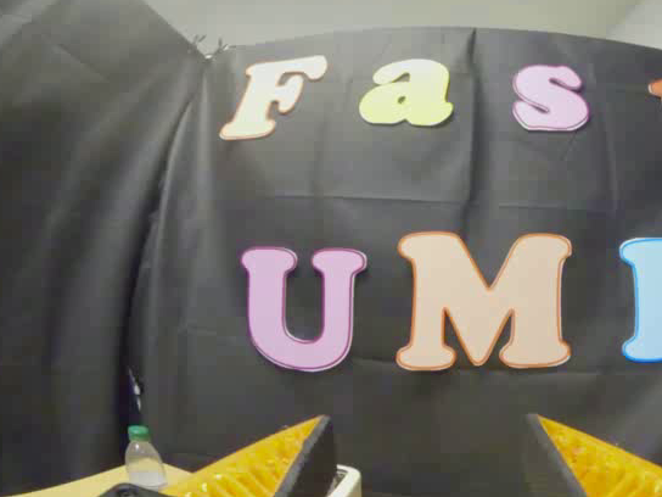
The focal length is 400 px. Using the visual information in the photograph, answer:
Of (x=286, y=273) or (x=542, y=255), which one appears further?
(x=286, y=273)

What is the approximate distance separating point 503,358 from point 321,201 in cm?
50.9

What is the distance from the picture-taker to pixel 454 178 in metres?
0.75

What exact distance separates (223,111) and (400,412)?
947mm

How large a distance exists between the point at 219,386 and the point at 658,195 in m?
1.05

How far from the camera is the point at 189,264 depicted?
3.034 ft

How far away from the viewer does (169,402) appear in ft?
2.82

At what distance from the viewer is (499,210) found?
2.311 ft

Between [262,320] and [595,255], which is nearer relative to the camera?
[595,255]

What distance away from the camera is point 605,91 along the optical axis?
2.182 feet

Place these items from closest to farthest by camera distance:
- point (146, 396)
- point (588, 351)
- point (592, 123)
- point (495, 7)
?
point (588, 351)
point (592, 123)
point (146, 396)
point (495, 7)

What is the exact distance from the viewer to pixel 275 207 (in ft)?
2.87

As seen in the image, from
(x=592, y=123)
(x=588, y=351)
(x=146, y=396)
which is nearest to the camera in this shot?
(x=588, y=351)

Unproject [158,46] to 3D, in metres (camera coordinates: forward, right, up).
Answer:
(0.992, -0.582, 0.691)

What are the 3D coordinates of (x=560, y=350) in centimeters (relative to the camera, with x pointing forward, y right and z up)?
(60.4, 40.0, -21.1)

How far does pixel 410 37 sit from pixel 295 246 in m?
0.66

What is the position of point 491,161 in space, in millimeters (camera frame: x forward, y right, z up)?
(730, 309, 204)

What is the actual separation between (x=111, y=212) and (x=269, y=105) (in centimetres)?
50.8

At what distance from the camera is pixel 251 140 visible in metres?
0.95

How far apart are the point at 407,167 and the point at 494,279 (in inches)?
12.36

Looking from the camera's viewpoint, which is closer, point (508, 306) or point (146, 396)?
point (508, 306)

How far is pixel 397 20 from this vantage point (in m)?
1.49

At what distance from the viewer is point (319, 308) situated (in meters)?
0.79
